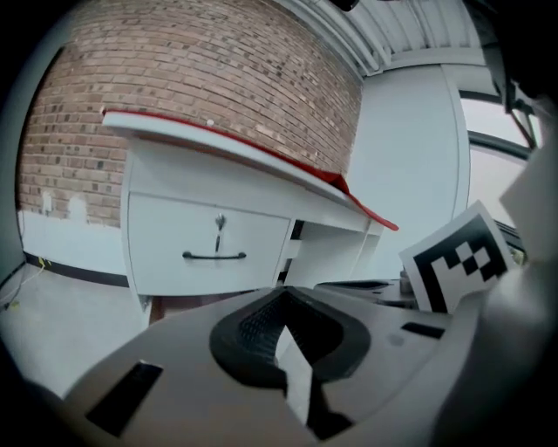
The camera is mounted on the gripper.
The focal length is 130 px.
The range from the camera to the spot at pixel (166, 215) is 16.6 centimeters.
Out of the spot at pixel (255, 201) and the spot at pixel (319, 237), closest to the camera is the spot at pixel (255, 201).
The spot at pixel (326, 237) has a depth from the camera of 80.2 centimeters.
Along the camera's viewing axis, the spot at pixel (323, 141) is 100.3 centimeters out.
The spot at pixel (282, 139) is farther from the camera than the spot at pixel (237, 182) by 59.9 centimeters.
